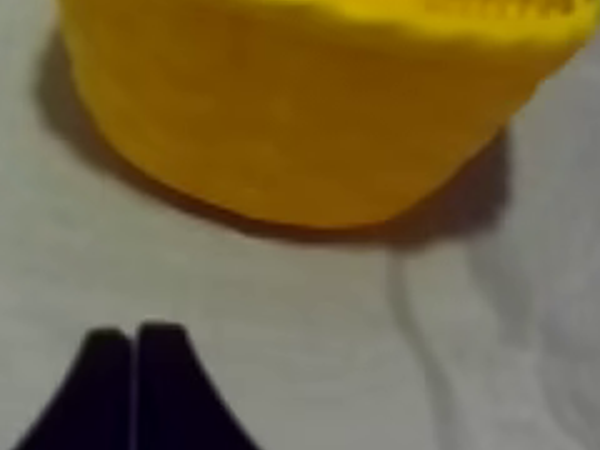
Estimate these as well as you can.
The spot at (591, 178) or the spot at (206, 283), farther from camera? the spot at (591, 178)
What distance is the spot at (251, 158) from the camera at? about 12.1 in
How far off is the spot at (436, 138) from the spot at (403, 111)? about 0.8 in
